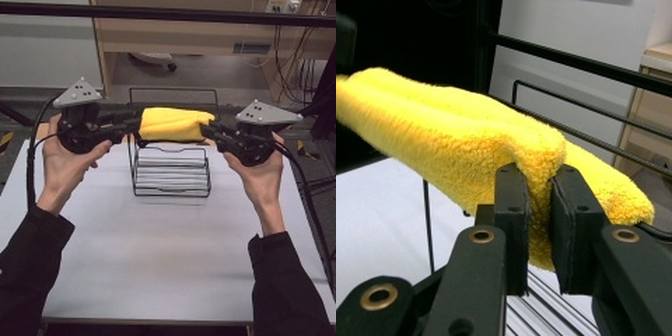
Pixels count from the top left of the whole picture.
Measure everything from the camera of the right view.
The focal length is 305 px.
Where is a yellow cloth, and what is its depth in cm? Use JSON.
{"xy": [492, 153], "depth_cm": 11.8}
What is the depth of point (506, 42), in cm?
138.0
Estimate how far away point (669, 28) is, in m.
1.31
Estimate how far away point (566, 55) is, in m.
1.17
